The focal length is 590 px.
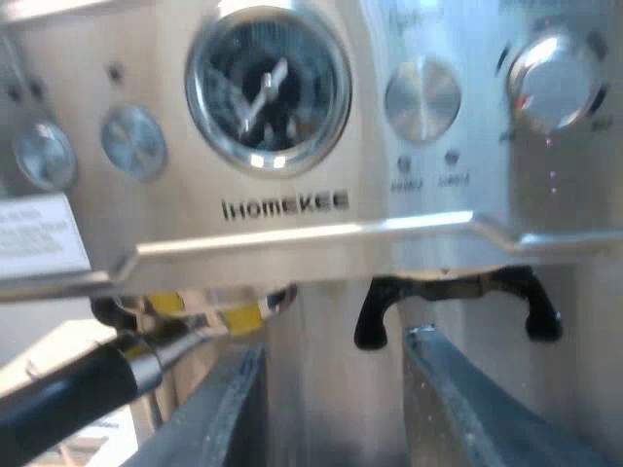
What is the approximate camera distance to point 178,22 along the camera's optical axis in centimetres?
16.3

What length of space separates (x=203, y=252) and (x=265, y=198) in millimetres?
28

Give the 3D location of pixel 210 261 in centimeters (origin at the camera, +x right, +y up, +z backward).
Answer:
(-3.5, -0.5, -18.9)

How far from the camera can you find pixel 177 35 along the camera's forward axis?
16.5 centimetres

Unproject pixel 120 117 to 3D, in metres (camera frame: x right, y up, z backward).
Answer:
(-0.059, 0.038, -0.177)

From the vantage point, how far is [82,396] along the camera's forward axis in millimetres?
184

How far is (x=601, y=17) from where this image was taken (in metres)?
0.14

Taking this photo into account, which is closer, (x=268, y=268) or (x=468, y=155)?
(x=468, y=155)

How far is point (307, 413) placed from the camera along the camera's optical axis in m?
0.33

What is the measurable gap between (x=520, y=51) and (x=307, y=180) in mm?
66

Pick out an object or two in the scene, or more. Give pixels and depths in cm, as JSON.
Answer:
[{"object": "machine", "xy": [419, 224], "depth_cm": 17.1}]

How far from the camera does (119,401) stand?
0.19 m

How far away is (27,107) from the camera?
7.10 inches

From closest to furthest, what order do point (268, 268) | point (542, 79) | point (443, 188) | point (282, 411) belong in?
point (542, 79)
point (443, 188)
point (268, 268)
point (282, 411)

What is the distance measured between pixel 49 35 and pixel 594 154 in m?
0.15

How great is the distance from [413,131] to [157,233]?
0.09m

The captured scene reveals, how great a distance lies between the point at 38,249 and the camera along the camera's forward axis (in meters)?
0.20

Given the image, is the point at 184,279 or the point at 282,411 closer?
the point at 184,279
